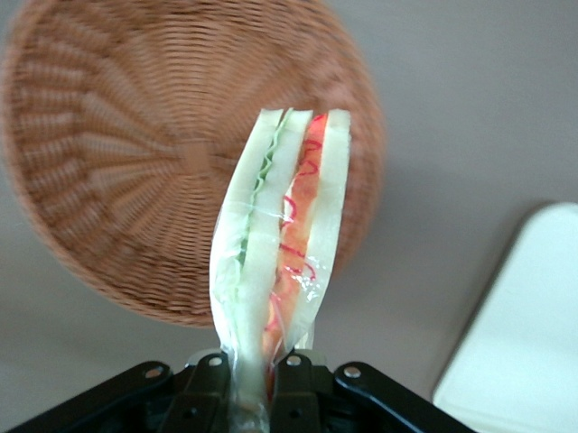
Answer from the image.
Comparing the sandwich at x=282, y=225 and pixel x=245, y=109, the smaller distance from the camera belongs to the sandwich at x=282, y=225.
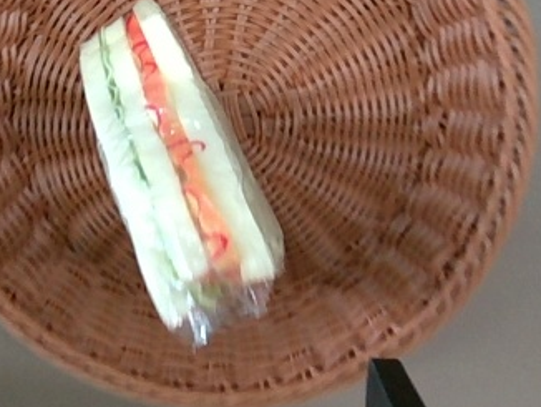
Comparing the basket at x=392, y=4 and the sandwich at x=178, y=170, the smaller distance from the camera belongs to the sandwich.
